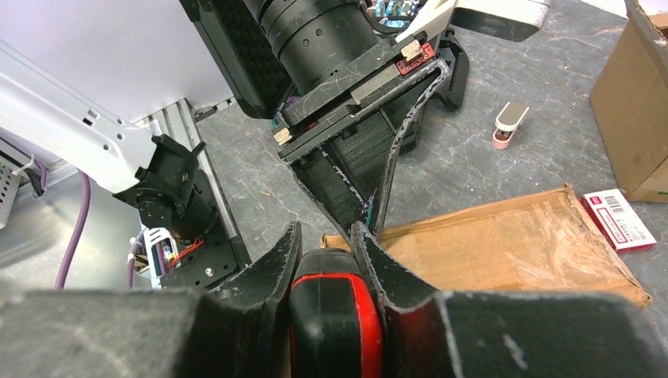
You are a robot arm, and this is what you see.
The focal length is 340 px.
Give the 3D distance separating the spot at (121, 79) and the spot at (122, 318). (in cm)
70.3

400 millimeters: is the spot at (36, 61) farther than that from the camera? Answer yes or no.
Yes

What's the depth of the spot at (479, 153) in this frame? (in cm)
46.5

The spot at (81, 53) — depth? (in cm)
54.6

